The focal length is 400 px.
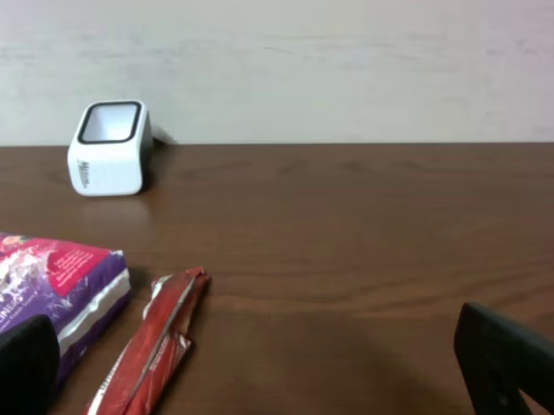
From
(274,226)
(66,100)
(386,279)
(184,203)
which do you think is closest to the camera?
(386,279)

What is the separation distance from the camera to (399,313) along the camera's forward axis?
0.32 m

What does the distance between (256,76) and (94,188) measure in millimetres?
265

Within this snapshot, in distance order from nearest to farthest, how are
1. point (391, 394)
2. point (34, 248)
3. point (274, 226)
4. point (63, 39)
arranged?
point (391, 394), point (34, 248), point (274, 226), point (63, 39)

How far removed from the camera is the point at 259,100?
1.866ft

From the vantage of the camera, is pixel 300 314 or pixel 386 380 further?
pixel 300 314

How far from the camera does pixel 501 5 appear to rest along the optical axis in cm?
50.2

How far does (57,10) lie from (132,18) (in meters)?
0.10

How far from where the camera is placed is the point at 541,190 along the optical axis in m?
0.48

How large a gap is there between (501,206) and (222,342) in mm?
340

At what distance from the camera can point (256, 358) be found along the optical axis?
28.3 cm

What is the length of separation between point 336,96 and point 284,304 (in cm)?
34.5

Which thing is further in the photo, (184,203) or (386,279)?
(184,203)

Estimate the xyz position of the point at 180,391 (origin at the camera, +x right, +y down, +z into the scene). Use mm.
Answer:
(-65, 123, 261)

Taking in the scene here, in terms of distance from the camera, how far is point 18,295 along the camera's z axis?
251 millimetres

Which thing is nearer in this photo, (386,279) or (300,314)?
(300,314)

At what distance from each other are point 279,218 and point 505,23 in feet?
1.26

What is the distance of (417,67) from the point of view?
0.54 metres

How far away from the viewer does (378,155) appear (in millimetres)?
562

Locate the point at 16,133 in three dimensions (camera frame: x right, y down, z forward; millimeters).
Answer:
(-420, -119, 602)

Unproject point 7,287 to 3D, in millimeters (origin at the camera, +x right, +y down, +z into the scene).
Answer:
(-183, 55, 255)

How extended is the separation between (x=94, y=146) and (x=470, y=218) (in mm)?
427

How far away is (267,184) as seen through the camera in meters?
0.50
